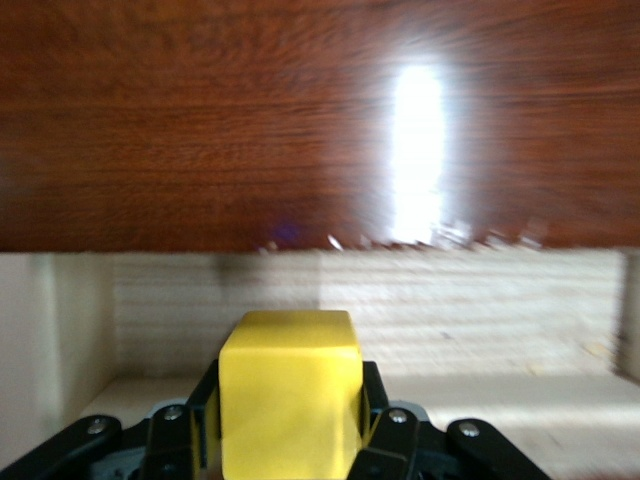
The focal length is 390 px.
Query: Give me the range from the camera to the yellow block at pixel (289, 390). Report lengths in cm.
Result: 13.0
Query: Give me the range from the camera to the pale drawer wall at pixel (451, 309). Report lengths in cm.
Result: 22.6
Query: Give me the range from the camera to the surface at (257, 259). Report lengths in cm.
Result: 21.6
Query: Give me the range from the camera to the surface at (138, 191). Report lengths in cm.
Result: 12.5
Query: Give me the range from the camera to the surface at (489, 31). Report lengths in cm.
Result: 12.6
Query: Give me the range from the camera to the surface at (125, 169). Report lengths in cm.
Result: 12.4
